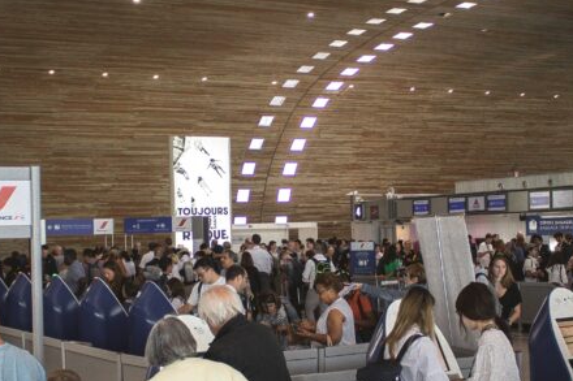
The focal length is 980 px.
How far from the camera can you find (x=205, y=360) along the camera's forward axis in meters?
4.10

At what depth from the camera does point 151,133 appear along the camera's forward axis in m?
34.7

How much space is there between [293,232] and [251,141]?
4123mm

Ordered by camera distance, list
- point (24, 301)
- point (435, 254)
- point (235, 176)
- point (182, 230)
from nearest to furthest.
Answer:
point (435, 254)
point (24, 301)
point (182, 230)
point (235, 176)

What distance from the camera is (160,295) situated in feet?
28.0

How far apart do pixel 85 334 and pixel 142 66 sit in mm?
20791

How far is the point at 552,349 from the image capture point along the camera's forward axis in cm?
664

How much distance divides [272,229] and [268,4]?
1054 centimetres

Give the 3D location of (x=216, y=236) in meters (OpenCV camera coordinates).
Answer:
(-1.86, 1.22, 26.32)

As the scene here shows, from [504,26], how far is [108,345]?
22.5 meters

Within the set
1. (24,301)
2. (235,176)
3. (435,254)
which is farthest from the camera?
(235,176)

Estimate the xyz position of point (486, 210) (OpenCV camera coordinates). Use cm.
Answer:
(540, 53, 2652)

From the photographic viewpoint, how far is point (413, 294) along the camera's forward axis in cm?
551

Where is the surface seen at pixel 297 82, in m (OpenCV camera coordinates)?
(0.38, -3.67, 33.54)

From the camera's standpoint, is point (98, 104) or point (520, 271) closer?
point (520, 271)

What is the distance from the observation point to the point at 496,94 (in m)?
37.2

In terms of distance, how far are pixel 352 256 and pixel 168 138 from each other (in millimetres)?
14708

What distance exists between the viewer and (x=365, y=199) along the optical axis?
3300cm

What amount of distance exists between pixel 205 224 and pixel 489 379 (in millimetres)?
20593

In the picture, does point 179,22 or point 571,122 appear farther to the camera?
point 571,122

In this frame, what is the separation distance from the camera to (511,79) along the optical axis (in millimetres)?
35834

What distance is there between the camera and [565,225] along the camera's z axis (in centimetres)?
2350

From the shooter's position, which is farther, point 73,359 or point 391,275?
point 391,275
